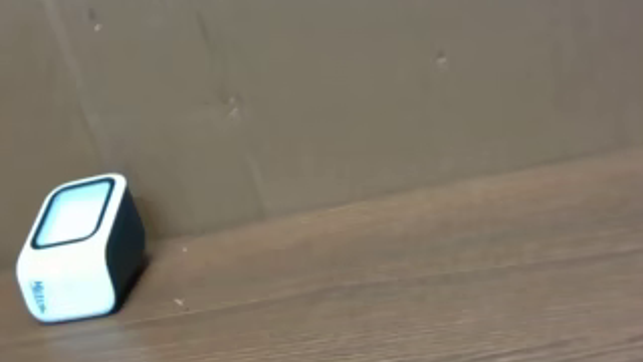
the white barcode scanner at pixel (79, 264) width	0.117 m
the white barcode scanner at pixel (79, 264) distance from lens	0.555 m
